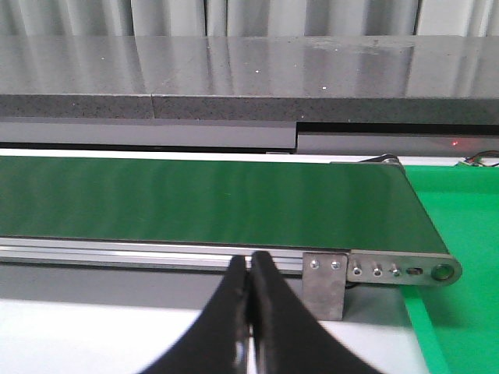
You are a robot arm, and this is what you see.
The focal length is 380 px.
To tow the green tray at <454, 317> toward the nearer side edge of the picture, do you pull it left? Answer: no
If a tool sits on the left side of the metal bracket in the camera's view and pushes it sideways, will the metal bracket move away from the gripper? Answer: yes
Sweeping sideways from the photo's centre, which direction gets you to the green tray at <454, 317> before you hit the edge, right or left? Answer: right
